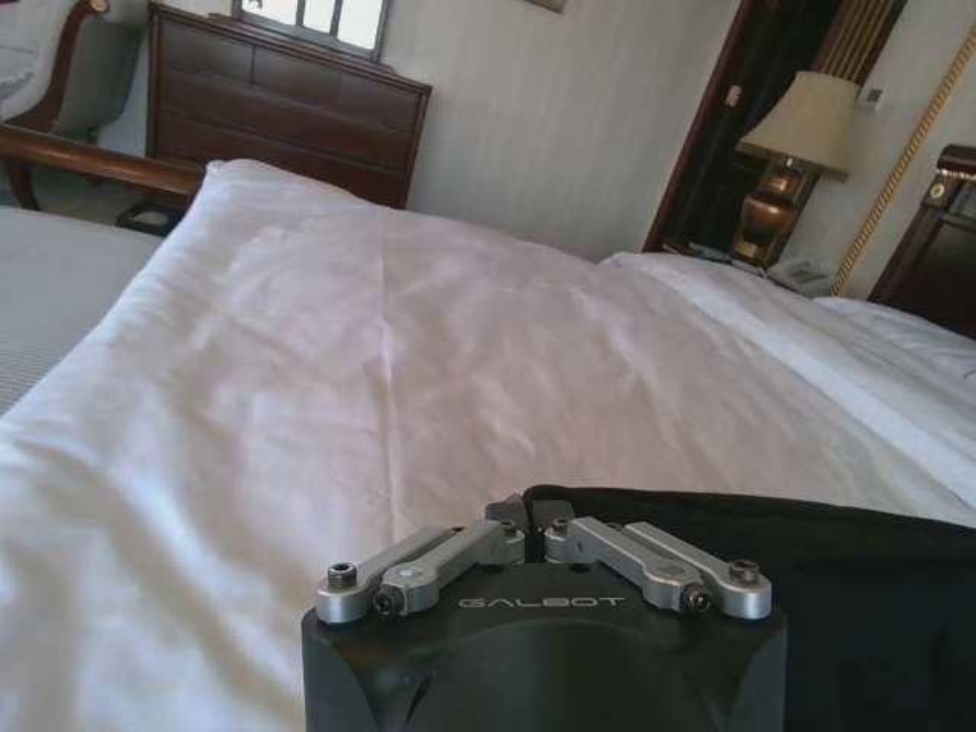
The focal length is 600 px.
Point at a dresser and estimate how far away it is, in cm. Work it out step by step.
Location: (238, 90)
Opposite edges: (150, 79), (419, 134)
Span in the image = √((419 - 150)² + (134 - 79)²) = 275 px
True span ≈ 110.2 cm
Distance = focal length × true span / span in the image = 600 × 110.2 / 275 = 240.4 cm
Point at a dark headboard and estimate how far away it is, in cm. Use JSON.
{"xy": [926, 281], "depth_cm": 192.7}
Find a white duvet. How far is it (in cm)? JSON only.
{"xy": [327, 372], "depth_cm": 61.3}
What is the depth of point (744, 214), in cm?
241.4
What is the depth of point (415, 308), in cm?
82.7
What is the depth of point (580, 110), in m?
3.28
